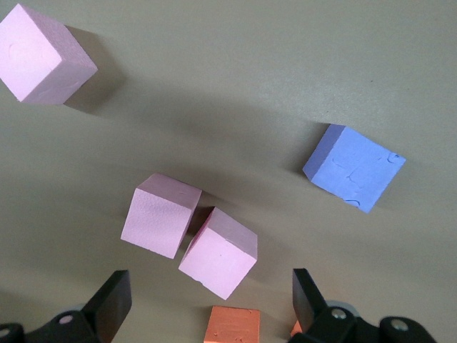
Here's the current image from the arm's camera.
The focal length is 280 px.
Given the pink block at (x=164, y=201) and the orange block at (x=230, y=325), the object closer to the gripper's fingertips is the pink block.
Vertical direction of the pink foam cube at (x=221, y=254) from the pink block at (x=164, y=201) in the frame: down
